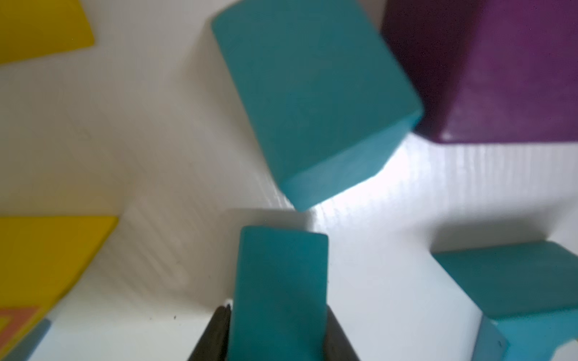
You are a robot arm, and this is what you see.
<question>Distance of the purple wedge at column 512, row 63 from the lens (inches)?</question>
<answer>1.7</answer>
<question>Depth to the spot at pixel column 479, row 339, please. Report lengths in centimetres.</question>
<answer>14.2</answer>
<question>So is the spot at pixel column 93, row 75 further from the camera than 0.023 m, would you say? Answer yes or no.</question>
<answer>yes</answer>
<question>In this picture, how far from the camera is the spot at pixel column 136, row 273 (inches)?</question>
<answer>3.3</answer>
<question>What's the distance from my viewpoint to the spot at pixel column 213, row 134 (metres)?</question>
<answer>0.067</answer>
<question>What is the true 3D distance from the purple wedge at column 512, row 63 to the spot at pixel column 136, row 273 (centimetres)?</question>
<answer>11.1</answer>
